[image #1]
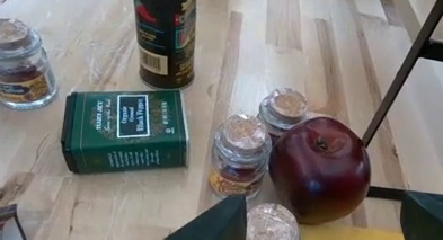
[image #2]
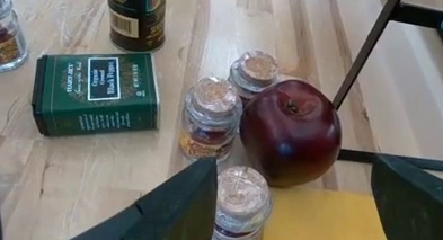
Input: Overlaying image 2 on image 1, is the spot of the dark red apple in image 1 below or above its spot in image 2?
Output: below
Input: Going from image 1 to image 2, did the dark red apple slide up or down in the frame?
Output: up
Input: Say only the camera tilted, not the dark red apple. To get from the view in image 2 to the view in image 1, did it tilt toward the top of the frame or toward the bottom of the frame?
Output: toward the top of the frame
